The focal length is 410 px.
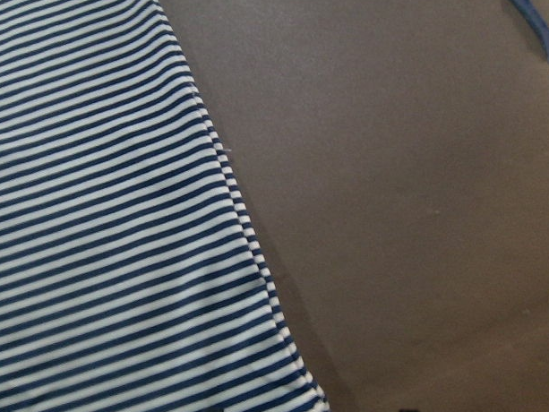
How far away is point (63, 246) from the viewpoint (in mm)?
186

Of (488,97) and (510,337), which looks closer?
(510,337)

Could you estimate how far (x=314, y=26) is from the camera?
0.682 ft

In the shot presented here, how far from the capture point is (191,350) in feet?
0.56

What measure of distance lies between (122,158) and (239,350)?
0.334 feet

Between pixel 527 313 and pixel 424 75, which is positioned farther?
pixel 424 75

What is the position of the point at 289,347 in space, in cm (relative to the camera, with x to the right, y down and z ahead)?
(0.6, 5.6, 16.6)

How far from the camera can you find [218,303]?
0.17 metres

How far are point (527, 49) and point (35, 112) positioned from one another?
241 millimetres

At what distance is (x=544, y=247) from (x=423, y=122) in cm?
7.5

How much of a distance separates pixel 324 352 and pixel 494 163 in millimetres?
113

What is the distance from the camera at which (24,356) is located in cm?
17.5

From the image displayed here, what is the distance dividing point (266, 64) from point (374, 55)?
53 millimetres

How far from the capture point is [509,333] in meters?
0.17

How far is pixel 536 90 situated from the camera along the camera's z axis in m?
0.19

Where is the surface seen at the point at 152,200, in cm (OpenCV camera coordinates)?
(-5.5, -0.3, 18.8)

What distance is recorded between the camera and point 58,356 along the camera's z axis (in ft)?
0.57

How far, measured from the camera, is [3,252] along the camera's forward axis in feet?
0.61

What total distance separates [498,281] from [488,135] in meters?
0.07

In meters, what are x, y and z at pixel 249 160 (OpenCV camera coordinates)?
(-0.012, -0.021, 0.193)

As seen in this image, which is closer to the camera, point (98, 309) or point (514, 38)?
point (98, 309)
